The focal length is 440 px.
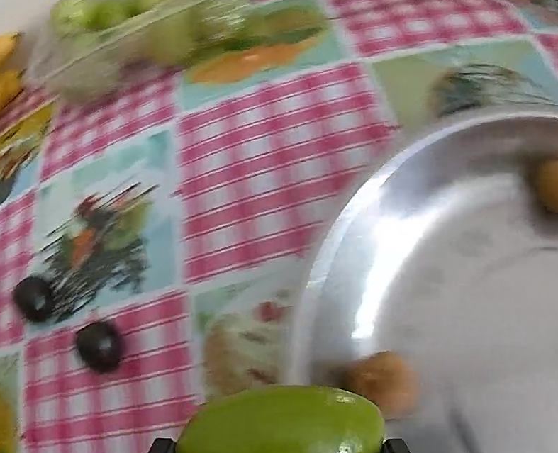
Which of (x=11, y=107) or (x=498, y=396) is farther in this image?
(x=11, y=107)

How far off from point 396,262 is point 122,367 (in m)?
0.15

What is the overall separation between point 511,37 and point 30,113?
1.375ft

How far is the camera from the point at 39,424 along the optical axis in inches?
8.19

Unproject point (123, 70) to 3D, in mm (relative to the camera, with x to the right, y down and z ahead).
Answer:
(-115, -125, 304)

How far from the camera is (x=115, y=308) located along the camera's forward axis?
22.8 cm

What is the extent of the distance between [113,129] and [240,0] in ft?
0.43

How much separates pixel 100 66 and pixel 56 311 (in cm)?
17.9

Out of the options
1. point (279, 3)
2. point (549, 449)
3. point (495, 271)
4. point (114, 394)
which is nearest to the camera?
point (549, 449)

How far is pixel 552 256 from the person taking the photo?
17.4 cm

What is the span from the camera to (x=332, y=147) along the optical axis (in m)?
0.24

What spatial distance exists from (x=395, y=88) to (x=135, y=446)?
244 millimetres

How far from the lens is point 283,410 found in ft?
0.34

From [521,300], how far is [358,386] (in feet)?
0.28

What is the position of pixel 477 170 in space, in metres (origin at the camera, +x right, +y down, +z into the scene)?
(0.093, -0.031, 0.193)

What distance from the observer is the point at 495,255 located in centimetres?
18.2

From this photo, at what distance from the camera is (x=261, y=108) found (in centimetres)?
26.6

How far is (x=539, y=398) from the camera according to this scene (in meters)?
0.15

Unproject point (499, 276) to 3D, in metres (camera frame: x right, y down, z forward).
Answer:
(0.099, 0.018, 0.177)

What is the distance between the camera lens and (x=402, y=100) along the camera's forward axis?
0.788ft

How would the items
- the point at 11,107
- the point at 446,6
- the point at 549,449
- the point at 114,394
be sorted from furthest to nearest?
the point at 11,107
the point at 446,6
the point at 114,394
the point at 549,449

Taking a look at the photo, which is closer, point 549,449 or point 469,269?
point 549,449

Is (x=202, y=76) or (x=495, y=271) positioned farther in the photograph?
(x=202, y=76)
